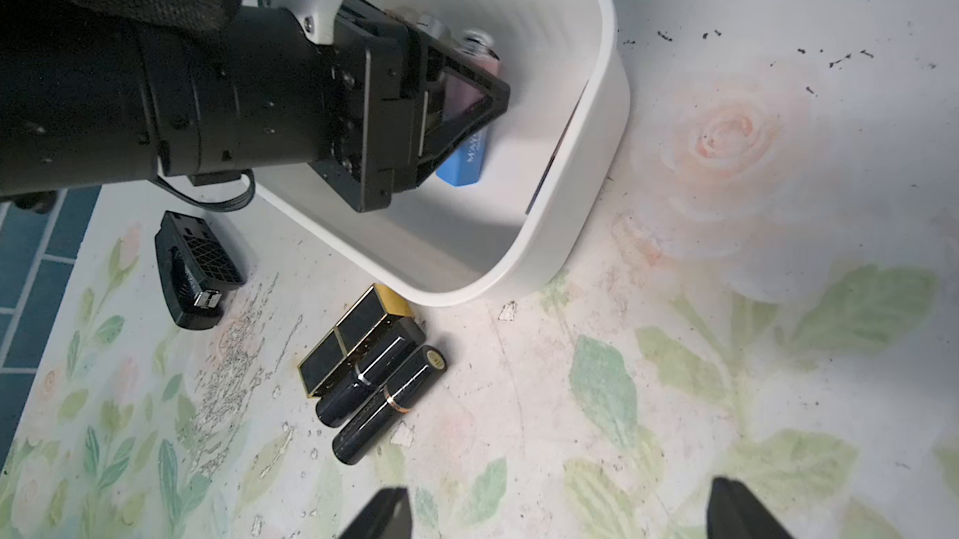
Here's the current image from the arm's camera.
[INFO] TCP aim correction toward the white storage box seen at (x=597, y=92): Right: 20 millimetres, then up: 49 millimetres.
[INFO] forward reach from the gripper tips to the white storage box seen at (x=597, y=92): 140 millimetres.
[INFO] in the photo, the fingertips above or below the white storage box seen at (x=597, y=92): Below.
